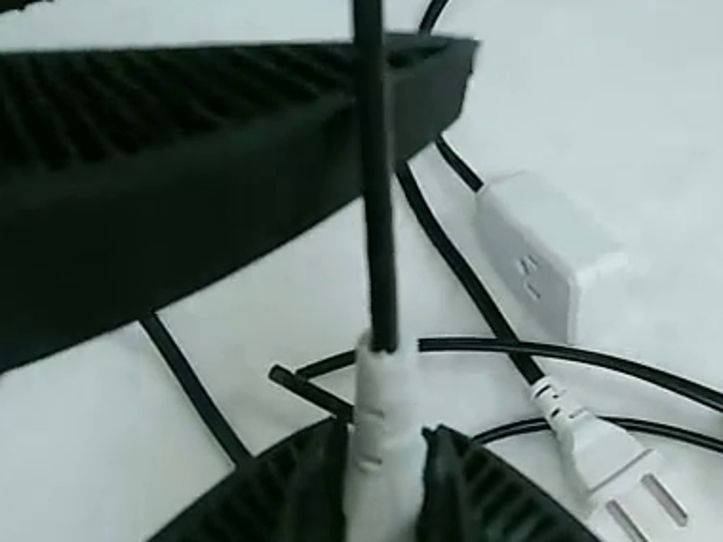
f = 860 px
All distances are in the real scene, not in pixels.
Prompt: How much is the distance from the spot at (37, 153) to the spot at (446, 415)?
Response: About 17.3 cm

Prompt: Depth-wise, the spot at (446, 415) or the spot at (252, 495): which comes first?
Response: The spot at (252, 495)

Prompt: is the camera less than 9 cm away from the spot at (4, 282)
Reply YES or NO.
Response: YES

Prompt: The spot at (710, 379) or the spot at (128, 75), which one's closer?
Response: The spot at (128, 75)

Prompt: In this picture, how far from the camera is the spot at (37, 153)?
Response: About 7.8 cm

